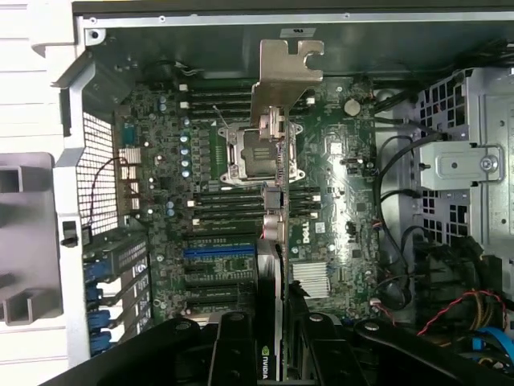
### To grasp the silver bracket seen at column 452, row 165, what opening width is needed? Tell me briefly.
Close to 4.7 cm.

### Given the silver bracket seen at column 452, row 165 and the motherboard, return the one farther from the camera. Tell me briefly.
The motherboard is deeper.

